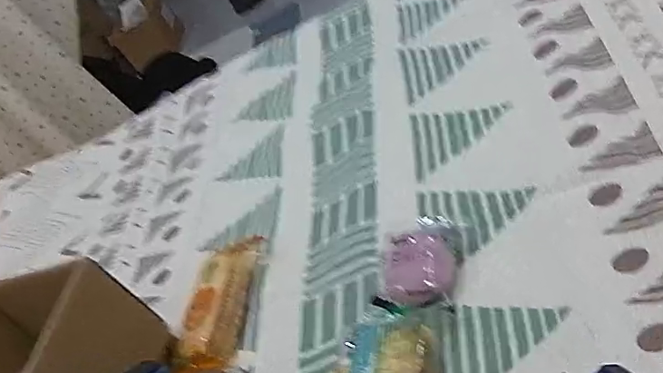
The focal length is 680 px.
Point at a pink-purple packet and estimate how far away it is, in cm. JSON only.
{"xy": [423, 266], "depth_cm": 34.8}
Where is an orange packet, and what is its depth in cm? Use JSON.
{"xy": [223, 302], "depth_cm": 41.4}
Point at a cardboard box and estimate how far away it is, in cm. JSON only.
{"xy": [69, 334], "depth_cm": 34.5}
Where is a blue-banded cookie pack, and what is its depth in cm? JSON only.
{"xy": [393, 370], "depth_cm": 30.6}
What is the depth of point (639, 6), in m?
0.420
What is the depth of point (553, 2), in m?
0.475
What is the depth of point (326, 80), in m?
0.585
